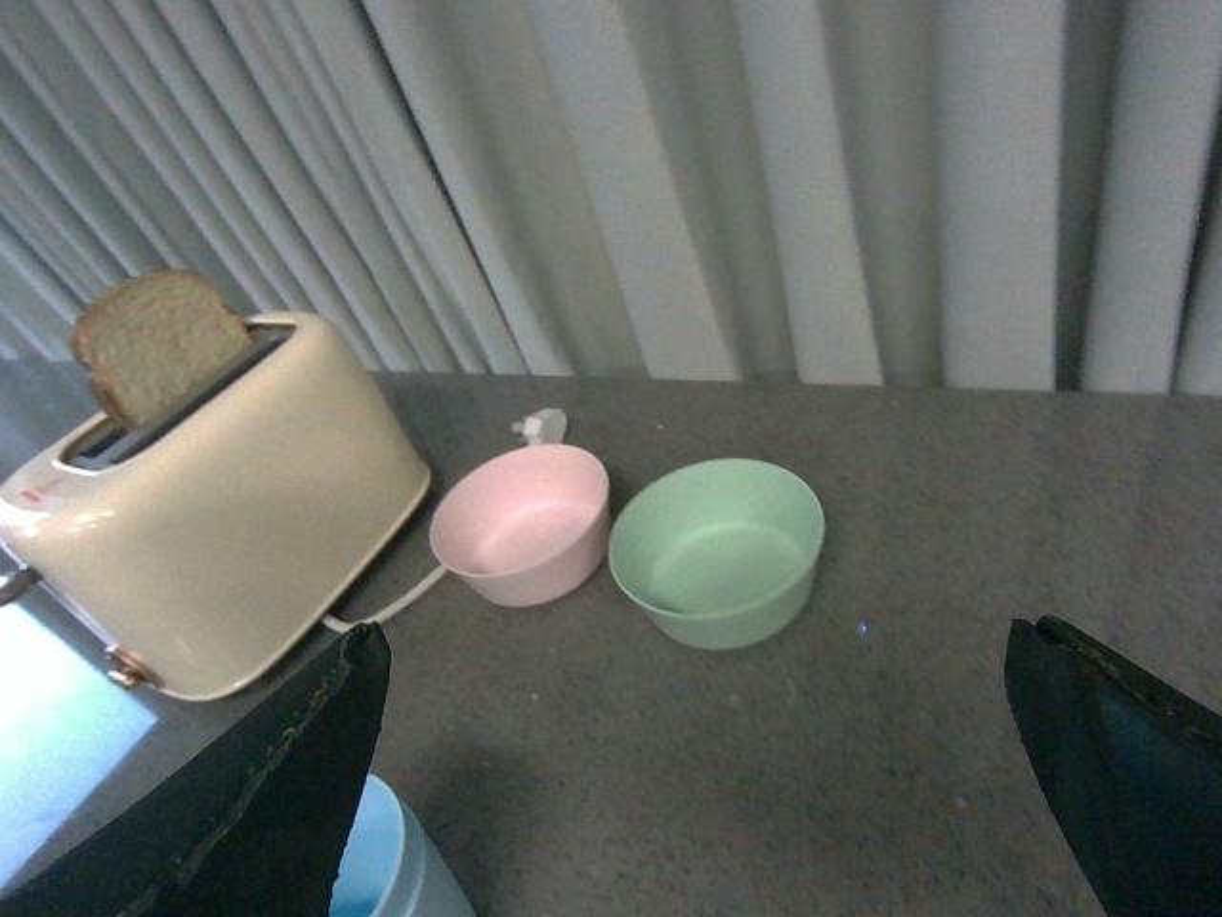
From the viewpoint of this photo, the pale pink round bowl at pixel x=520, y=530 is 52.8 centimeters away.
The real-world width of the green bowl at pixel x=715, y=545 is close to 11.5 centimeters.
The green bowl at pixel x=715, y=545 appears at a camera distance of 46.7 centimeters.
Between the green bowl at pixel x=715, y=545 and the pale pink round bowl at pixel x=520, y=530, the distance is 14.0 centimeters.
